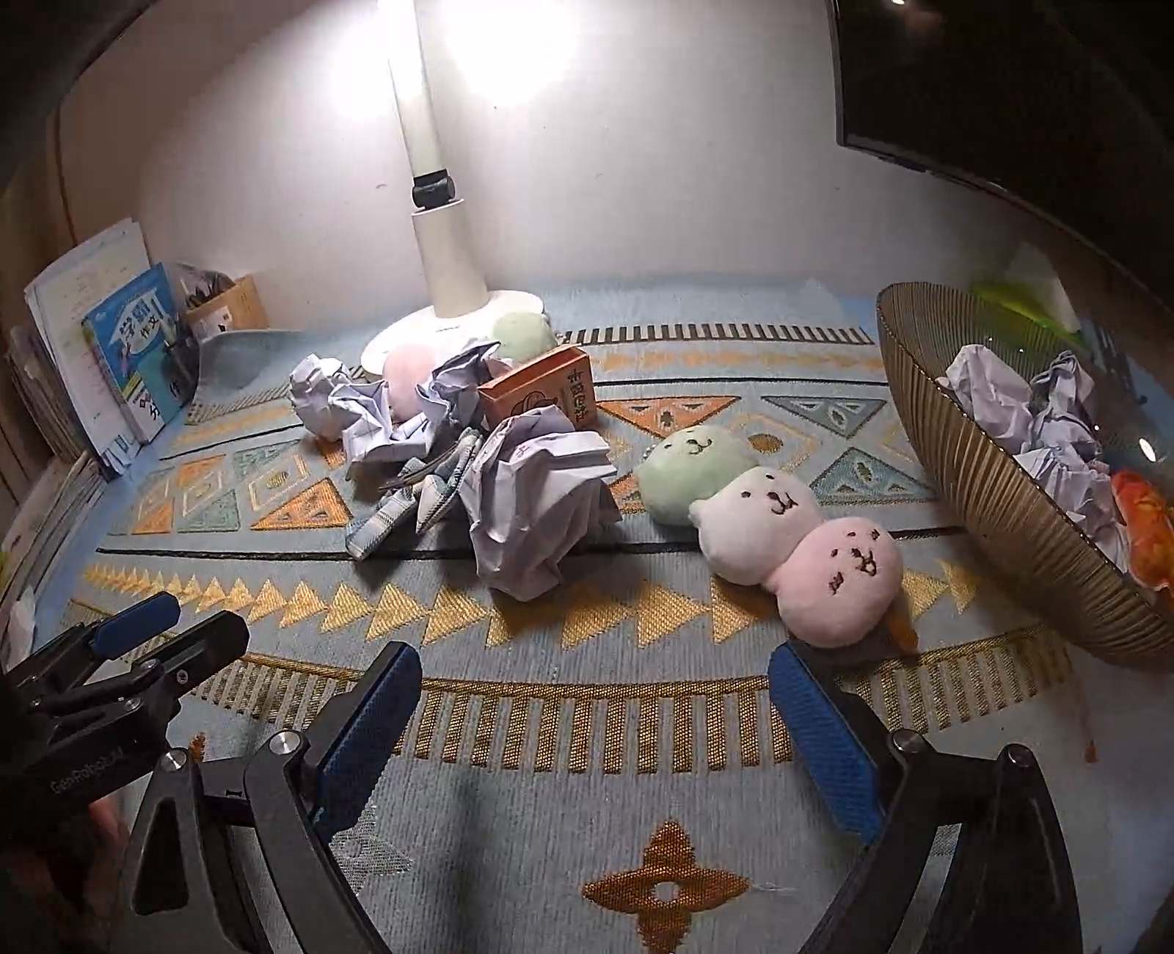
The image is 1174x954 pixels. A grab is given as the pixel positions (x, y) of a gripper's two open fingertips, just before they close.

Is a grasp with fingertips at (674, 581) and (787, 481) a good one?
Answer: Yes

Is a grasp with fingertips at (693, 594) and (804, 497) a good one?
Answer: Yes

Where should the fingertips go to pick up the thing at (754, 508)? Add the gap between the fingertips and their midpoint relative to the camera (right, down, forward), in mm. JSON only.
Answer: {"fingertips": [[666, 568], [829, 515]], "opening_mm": 74, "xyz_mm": [62, 8, 164]}

